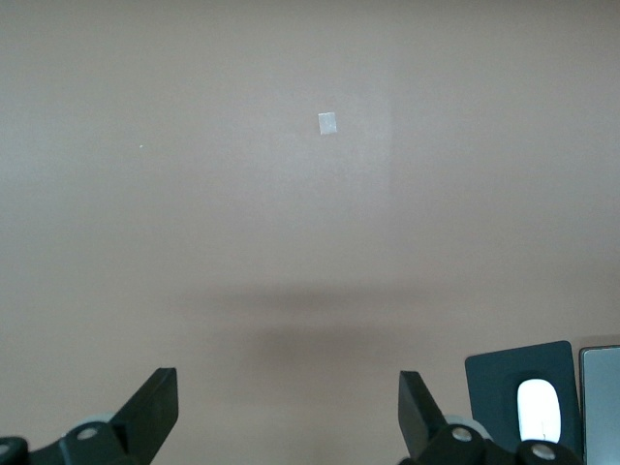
**Question:** Depth estimate for the spot at pixel x=221, y=192, please. I need it in millimetres. Roughly is fine. Return JSON.
**Answer:** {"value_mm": 562}

**Question:** How far from the camera would you say the spot at pixel x=205, y=26 is? I need it in millimetres. Roughly is fine. Return JSON.
**Answer:** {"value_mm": 540}

**Question:** Could you work out the distance between the spot at pixel x=346, y=380 and the spot at pixel x=511, y=214? I need it in millimetres. Roughly is fine. Return JSON.
**Answer:** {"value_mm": 352}

